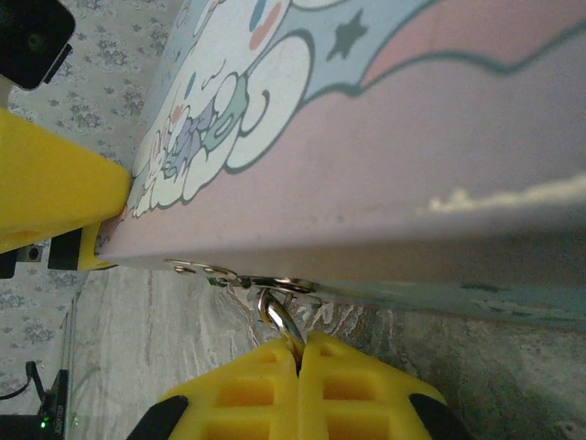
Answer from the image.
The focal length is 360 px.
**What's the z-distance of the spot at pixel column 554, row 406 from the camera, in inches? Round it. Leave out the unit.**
3

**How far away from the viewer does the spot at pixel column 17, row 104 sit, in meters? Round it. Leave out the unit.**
0.56

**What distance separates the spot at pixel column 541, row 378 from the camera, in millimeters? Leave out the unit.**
76

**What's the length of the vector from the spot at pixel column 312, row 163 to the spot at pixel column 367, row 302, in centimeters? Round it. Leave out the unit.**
8

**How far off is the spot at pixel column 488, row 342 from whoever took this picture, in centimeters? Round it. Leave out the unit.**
9

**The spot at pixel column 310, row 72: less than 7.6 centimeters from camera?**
Yes.

